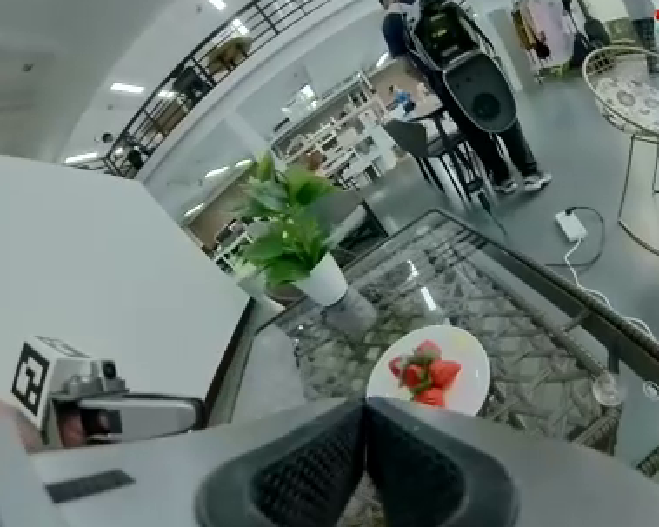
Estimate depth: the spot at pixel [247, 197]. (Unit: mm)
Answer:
506 mm
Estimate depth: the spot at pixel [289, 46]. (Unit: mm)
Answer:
3443 mm
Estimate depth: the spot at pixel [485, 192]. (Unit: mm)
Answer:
1766 mm
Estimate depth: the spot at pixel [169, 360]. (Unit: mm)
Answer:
1962 mm
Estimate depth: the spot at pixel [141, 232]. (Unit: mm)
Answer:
2469 mm
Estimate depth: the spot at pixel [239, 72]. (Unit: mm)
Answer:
3608 mm
